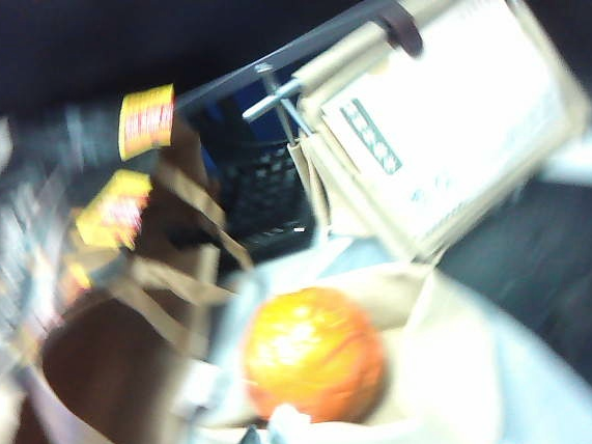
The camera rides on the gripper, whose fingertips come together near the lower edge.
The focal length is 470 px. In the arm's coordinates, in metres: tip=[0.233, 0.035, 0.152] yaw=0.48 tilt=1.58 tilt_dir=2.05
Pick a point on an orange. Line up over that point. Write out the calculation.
Orange: at (312, 354)
Spot straight below the gripper: below the picture
Gap right in the picture: about -0.032 m
Gap up in the picture: about 0.110 m
Picture right, in the arm's axes = (cos(yaw), sin(yaw)) = (cos(0.48), sin(0.48)) = (0.887, 0.462)
Picture up, in the arm's axes = (-sin(yaw), cos(yaw)) = (-0.462, 0.887)
Move = gap right * picture right + gap up * picture up = -0.032 * (0.887, 0.462) + 0.110 * (-0.462, 0.887) = (-0.079, 0.083) m
Target = tip + move = (0.233, 0.035) + (-0.079, 0.083) = (0.154, 0.118) m
Length of the move = sqrt((-0.079)^2 + 0.083^2) = 0.115 m
Already lined up (within 0.02 m)? 0.115 >= 0.02, so no
